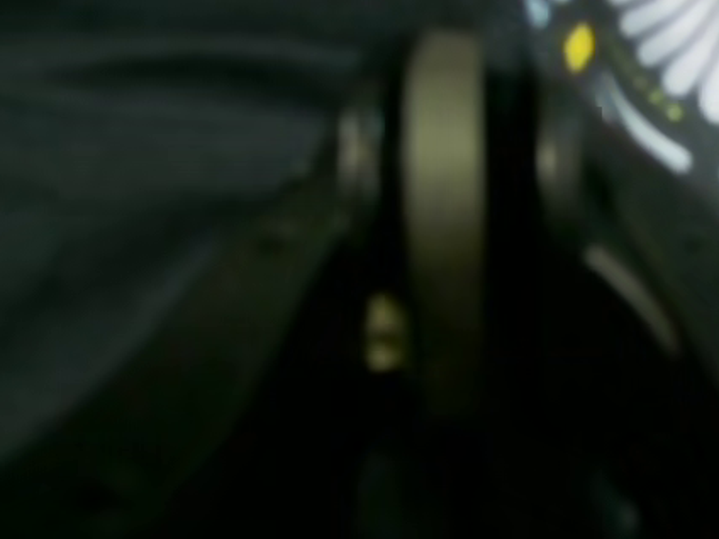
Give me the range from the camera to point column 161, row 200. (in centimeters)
It's about 11.9 cm away.

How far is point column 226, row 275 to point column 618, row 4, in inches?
I get 2.5 in.

